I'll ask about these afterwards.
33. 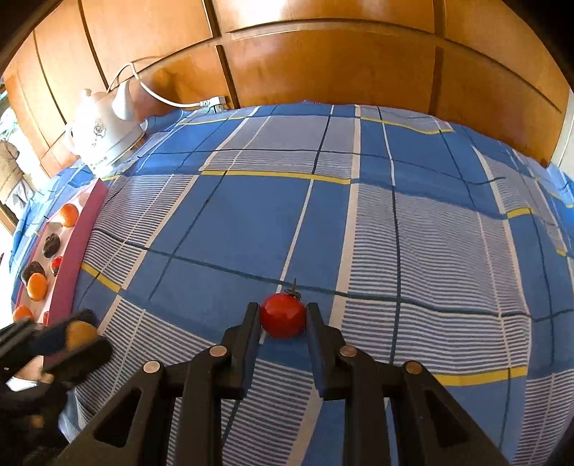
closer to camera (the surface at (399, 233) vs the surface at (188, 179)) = the surface at (399, 233)
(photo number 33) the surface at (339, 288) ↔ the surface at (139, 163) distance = 34.8cm
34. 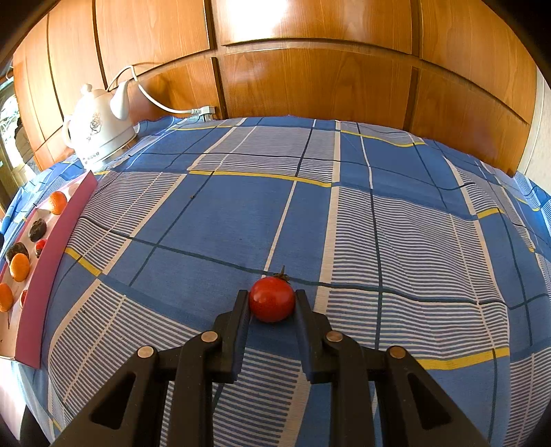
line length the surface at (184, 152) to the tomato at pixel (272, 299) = 26.4cm
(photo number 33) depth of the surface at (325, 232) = 16.1cm
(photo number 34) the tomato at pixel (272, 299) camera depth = 10.7cm
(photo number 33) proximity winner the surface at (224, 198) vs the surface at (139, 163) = the surface at (224, 198)
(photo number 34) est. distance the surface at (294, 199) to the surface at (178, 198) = 11.8cm
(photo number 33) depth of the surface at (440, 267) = 12.9cm
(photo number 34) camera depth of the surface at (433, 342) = 8.9cm
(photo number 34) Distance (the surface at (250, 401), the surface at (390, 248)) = 13.8cm
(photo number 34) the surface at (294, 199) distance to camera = 18.6cm
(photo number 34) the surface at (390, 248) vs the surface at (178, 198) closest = the surface at (390, 248)
